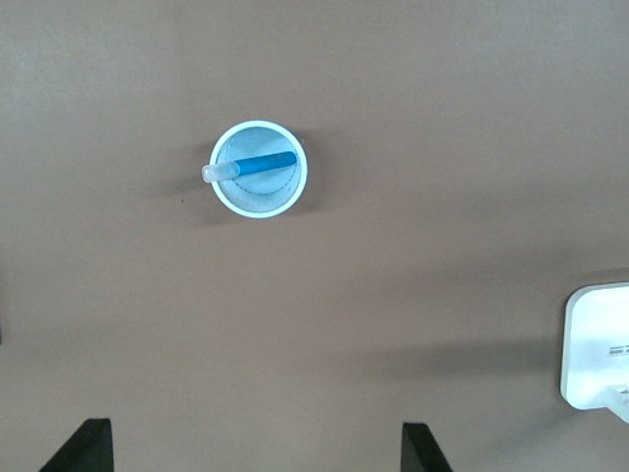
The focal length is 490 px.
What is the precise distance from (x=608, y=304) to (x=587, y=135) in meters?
0.207

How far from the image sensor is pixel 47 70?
0.510 m

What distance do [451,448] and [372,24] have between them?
21.27 inches

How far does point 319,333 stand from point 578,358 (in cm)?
32.9

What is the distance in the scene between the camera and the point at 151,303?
1.905ft

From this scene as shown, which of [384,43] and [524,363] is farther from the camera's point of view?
[524,363]

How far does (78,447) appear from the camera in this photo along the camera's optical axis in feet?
0.410

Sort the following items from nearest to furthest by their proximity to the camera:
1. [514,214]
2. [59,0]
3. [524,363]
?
[59,0], [514,214], [524,363]

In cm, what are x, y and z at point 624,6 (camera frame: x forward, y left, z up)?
(53.6, -32.5, 24.0)

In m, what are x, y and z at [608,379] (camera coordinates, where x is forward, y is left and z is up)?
(0.635, -0.376, -0.185)

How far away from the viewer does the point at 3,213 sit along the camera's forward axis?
543 millimetres

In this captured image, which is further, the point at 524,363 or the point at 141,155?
the point at 524,363

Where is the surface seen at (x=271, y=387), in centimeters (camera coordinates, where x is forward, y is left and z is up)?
(61.9, 5.5, -19.3)

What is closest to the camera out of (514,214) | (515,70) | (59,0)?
(59,0)

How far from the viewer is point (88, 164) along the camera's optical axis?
0.536 m

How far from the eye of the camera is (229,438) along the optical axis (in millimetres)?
634

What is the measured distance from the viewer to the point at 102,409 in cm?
61.2

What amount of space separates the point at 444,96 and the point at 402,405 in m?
0.384

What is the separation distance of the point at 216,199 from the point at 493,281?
0.345m

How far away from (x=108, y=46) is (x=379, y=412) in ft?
1.767

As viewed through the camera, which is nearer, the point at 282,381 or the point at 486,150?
the point at 486,150

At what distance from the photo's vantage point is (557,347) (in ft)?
2.074

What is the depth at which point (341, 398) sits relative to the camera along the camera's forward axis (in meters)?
0.630
